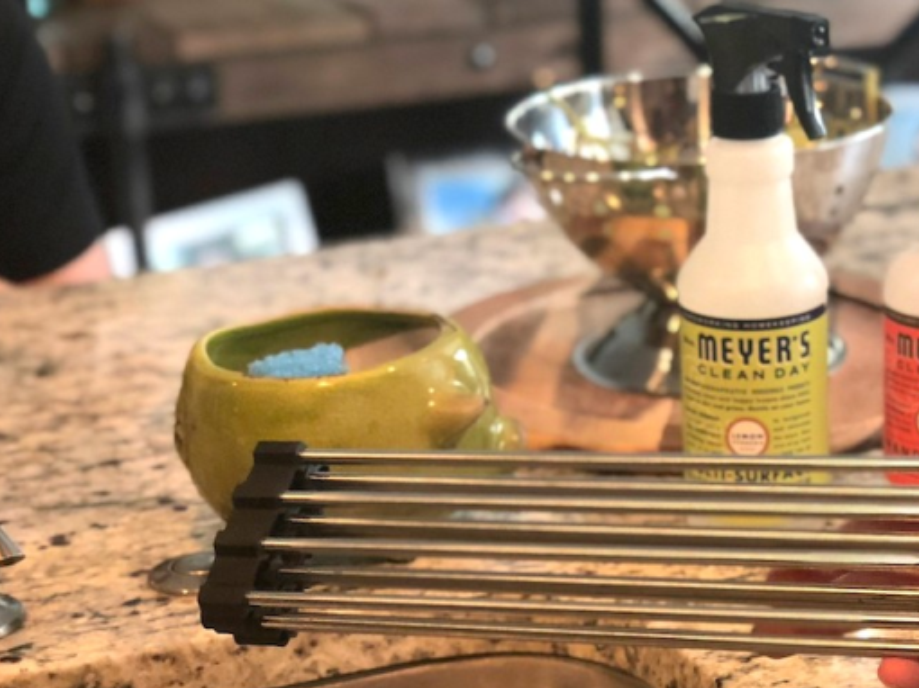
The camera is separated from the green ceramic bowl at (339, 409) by 118 centimetres.
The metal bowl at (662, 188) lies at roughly 136 centimetres from the camera.
